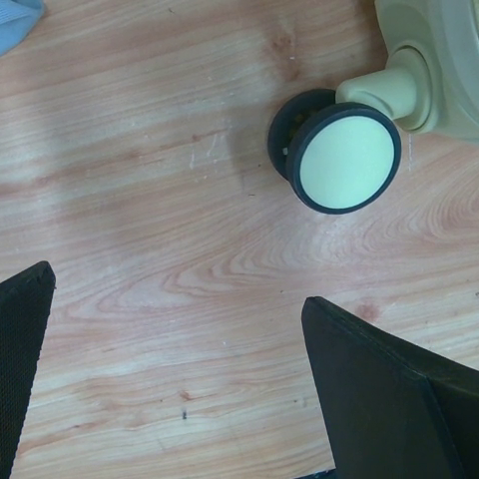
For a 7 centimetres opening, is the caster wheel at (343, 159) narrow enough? yes
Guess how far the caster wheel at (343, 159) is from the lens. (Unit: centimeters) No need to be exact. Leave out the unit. 20
